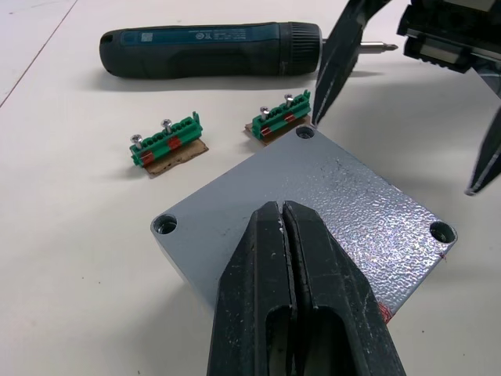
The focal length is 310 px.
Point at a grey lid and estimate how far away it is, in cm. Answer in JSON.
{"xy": [337, 196], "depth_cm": 11.0}
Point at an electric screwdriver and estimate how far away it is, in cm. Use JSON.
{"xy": [212, 48], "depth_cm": 23.1}
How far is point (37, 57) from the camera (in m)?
0.28
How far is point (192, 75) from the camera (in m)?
0.25
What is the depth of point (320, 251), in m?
0.07
